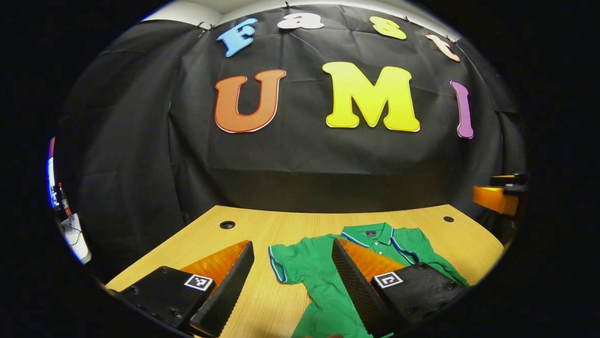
[request] Find the distance between pixel (251, 136) and the camera. I need it in inches. Roughly is fine. Write numbers in words.
[reply] twenty inches
[request] How far back from the lens is pixel (363, 99)? I need it in inches. Roughly is fine. Write numbers in words.
[reply] eighteen inches
[request] the depth at pixel (368, 89)? I need it in inches. Roughly is fine. Write numbers in words.
[reply] eighteen inches
[request] Of pixel (259, 293) and pixel (280, 58), which one is farther from the camera?
[reply] pixel (280, 58)
[request] how far is pixel (259, 293) from pixel (194, 199) in real life
I need it in inches. Roughly is fine. Write numbers in words.
[reply] twenty-two inches
[request] Find the distance between pixel (194, 199) and the camera. I need it in inches. Roughly is fine. Write numbers in words.
[reply] twenty-three inches
[request] Pixel (248, 294): less than 20 inches from camera? (yes/no)
[reply] yes
